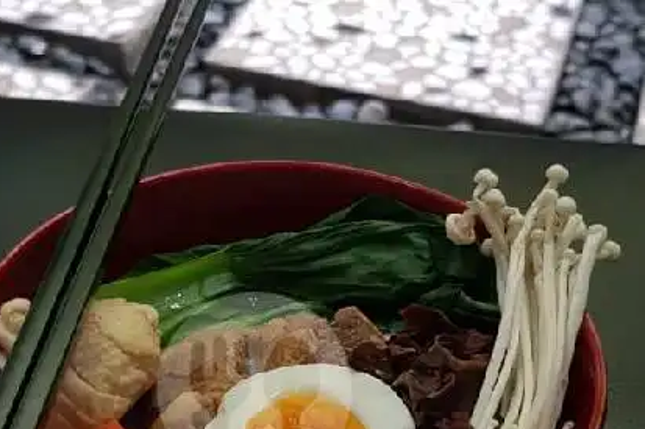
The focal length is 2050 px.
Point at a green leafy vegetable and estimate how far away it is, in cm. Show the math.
Pixel: (319, 272)
Edge pixels: (97, 294), (488, 259)
Size in the image = sqrt((488 - 97)**2 + (294 - 259)**2) = 393 px
True size ~ 11.1 cm
Depth = focal length * true size / size in the image = 2050 * 11.1 / 393 = 57.9 cm
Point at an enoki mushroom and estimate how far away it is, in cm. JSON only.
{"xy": [516, 365], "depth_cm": 53.2}
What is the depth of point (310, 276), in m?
0.587
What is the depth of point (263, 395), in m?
0.556
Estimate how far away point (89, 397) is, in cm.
53.1
